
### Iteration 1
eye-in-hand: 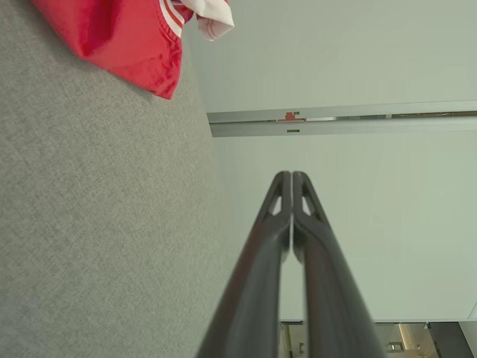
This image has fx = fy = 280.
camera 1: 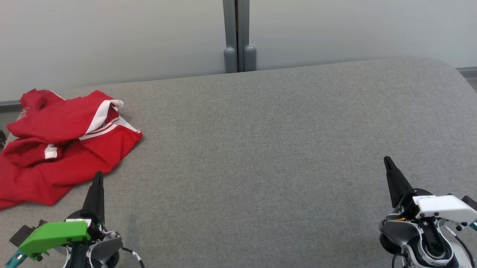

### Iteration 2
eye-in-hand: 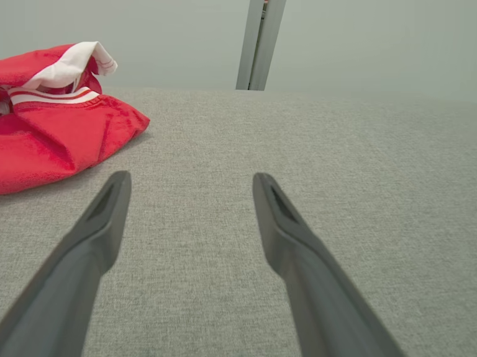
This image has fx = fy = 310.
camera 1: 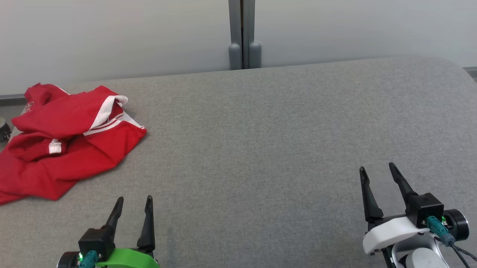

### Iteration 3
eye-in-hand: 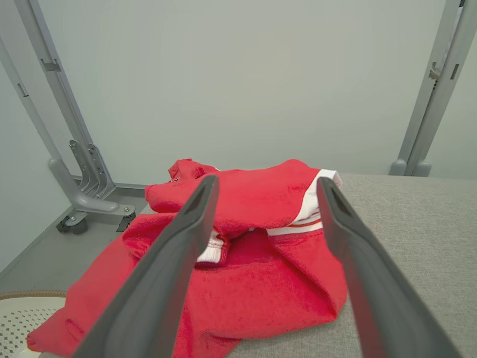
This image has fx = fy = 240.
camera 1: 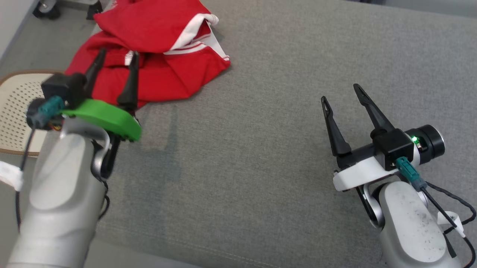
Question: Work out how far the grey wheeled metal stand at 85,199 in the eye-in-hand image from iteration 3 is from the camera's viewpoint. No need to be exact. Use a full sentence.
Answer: The camera is 0.84m from the grey wheeled metal stand at 85,199 in the eye-in-hand image from iteration 3.

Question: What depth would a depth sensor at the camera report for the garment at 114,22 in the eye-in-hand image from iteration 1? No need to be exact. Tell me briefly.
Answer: Looks like 0.18m.

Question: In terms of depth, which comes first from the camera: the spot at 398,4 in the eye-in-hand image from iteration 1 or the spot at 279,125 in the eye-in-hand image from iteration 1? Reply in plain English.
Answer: Looks like the spot at 398,4 in the eye-in-hand image from iteration 1.

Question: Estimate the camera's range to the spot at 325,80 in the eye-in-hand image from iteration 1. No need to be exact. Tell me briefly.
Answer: Depth: 0.63m.

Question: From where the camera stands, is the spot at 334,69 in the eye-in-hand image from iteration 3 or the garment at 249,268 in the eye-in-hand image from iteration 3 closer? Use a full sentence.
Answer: The nearer one is the garment at 249,268 in the eye-in-hand image from iteration 3.

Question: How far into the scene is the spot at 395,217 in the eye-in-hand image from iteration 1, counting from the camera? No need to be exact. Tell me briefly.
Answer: Its depth is about 0.79m.

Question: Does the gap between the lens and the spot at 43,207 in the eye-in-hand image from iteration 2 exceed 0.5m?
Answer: no

